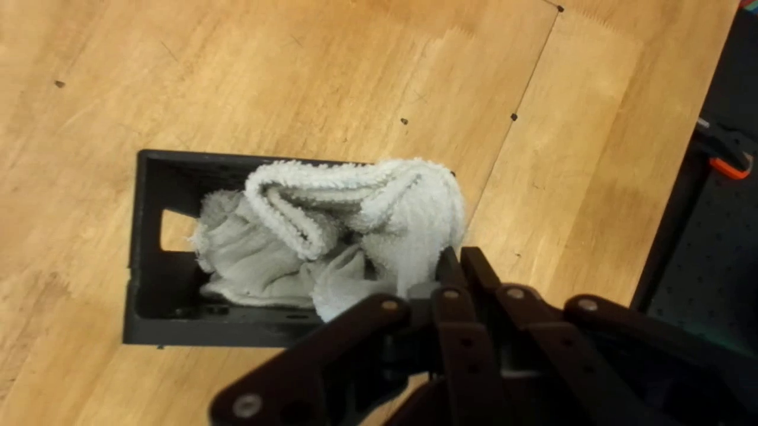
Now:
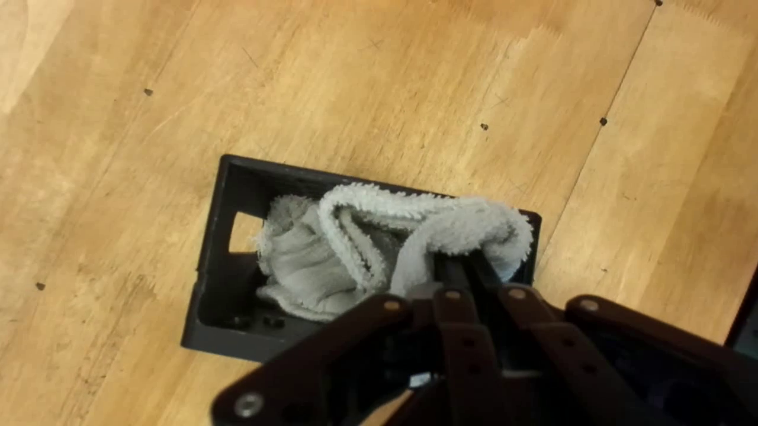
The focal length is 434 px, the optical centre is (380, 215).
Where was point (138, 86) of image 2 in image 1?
[48, 77]
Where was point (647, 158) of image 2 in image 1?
[553, 150]
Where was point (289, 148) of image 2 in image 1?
[211, 142]
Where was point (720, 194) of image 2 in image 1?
[618, 183]
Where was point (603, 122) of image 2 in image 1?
[513, 117]
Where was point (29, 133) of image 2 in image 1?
out of view
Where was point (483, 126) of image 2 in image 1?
[403, 121]
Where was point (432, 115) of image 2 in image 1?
[353, 110]
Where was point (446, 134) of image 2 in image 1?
[368, 128]
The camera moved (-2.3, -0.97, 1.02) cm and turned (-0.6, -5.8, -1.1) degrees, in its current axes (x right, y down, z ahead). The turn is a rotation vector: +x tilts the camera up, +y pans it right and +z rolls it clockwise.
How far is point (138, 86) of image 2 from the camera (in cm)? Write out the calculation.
Same point in image 1: (48, 77)
Lens distortion: small
With the camera's turn undone = (48, 77) rotated by (0.6, 5.8, 1.1) degrees = (114, 76)
Disparity in x = 114 - 138 = -24 px
Pixels from centre = 114 - 380 = -266 px
Depth = (focal length × move right - pixels from centre × move ahead) / disparity = (434 × (-2.3) - (-266) × 1.02) / (-24) = (-998.2 - (-271.32)) / (-24) = -726.88 / (-24) = 30.3 cm
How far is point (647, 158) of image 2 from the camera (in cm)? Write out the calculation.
Same point in image 1: (553, 150)
Lens distortion: small
With the camera's turn undone = (553, 150) rotated by (0.6, 5.8, 1.1) degrees = (608, 146)
Disparity in x = 608 - 647 = -39 px
Pixels from centre = 608 - 380 = 228 px
Depth = (focal length × move right - pixels from centre × move ahead) / disparity = (434 × (-2.3) - 228 × 1.02) / (-39) = (-998.2 - 232.56) / (-39) = -1230.76 / (-39) = 31.6 cm
